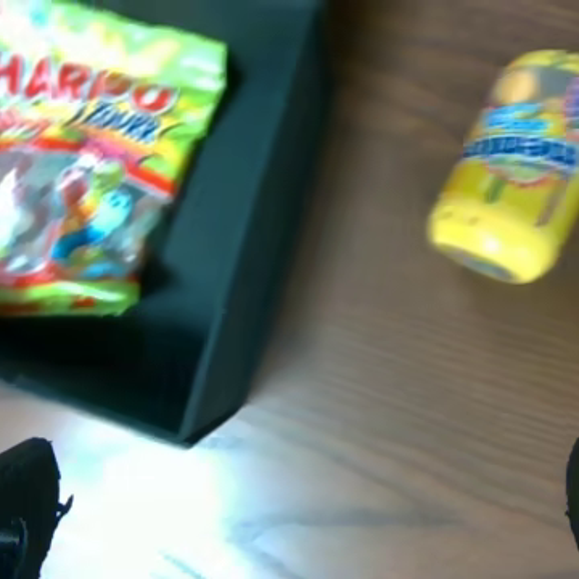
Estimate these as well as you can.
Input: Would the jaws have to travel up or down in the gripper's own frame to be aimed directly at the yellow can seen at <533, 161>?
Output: Up.
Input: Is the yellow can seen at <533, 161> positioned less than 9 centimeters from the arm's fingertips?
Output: No.
